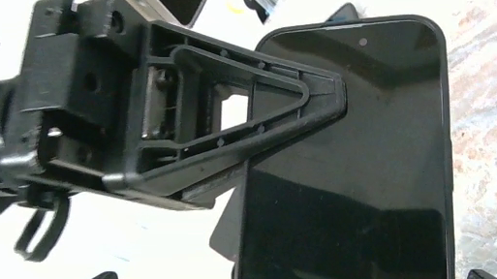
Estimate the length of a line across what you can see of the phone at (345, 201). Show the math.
Physical size ≈ 7.2 cm
Opposite edges: (242, 201), (451, 201)
Apparent size = 451 - 242 = 209 px
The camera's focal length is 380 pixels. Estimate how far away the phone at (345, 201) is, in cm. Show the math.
Distance = focal length · physical size / apparent size = 380 · 7.2 / 209 = 13.1 cm
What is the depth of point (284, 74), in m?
0.144
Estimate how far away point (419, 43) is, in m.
0.136
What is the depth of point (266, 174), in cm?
14.2
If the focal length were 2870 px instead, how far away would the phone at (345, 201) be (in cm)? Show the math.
Distance = focal length · physical size / apparent size = 2870 · 7.2 / 209 = 98.9 cm
